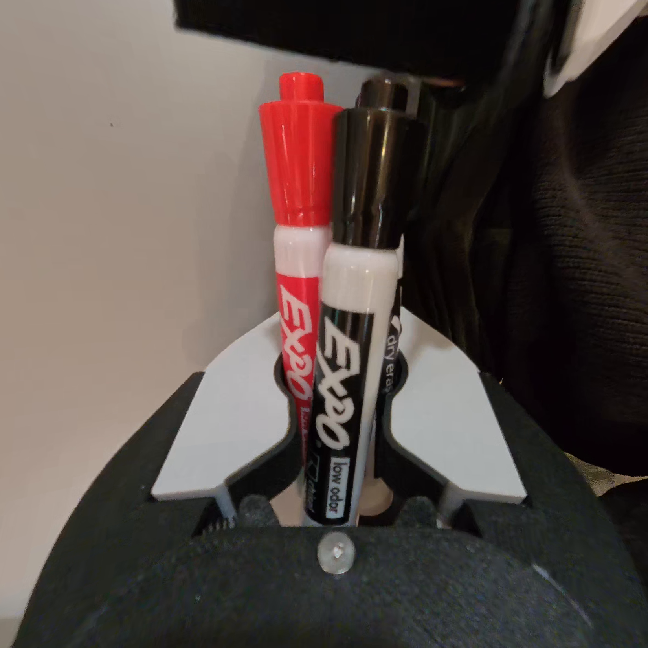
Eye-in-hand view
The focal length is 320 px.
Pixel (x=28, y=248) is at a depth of 15.1 centimetres.
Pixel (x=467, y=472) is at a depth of 6.3 centimetres.
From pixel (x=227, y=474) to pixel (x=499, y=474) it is 5.7 centimetres.
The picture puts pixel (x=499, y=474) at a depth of 6.2 centimetres.
